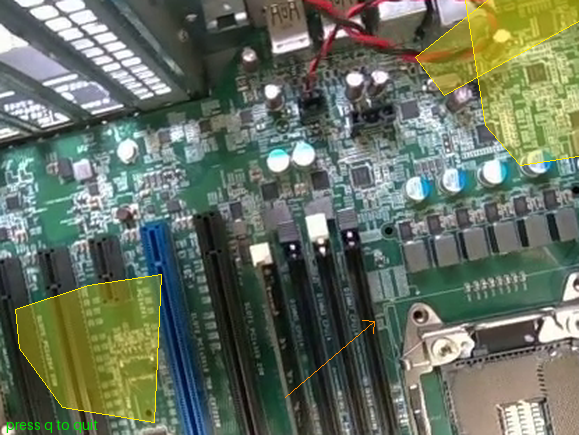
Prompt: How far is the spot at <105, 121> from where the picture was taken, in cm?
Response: 21.2 centimeters

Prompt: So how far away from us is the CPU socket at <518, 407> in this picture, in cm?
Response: 19.5 centimeters

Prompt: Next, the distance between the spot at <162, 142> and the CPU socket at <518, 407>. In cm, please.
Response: 16.3 centimeters

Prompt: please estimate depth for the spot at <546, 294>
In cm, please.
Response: 19.7 centimeters

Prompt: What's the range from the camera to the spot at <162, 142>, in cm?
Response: 20.9 centimeters

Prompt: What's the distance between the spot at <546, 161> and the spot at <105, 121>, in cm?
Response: 16.0 centimeters

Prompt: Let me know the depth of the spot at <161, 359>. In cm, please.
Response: 20.5 centimeters

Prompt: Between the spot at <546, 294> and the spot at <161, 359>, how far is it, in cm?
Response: 14.3 centimeters

